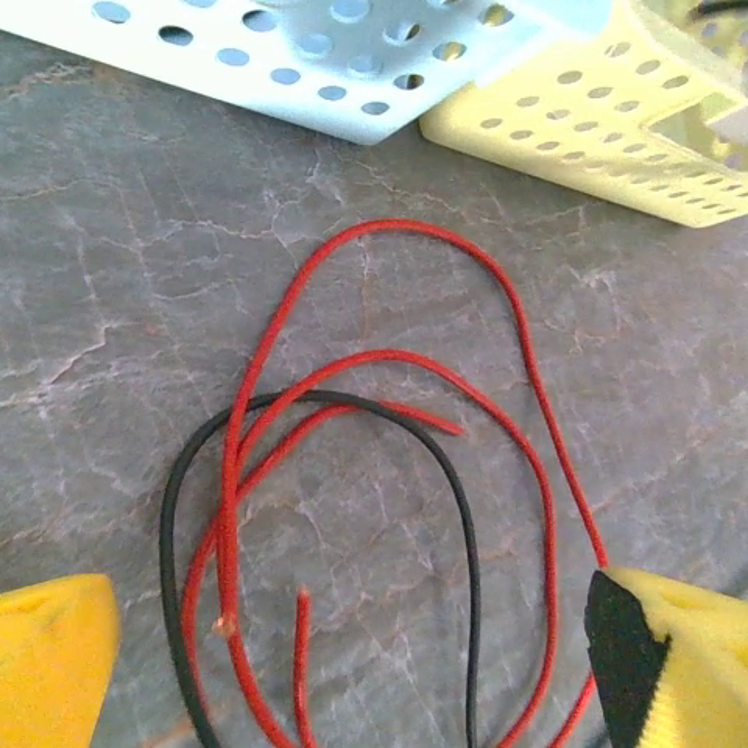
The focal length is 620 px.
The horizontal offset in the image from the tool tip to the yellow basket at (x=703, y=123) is 111 millimeters right.
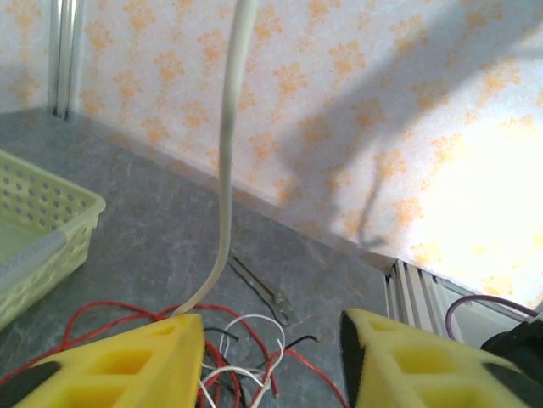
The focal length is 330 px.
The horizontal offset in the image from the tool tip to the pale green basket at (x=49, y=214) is 236 millimeters left.
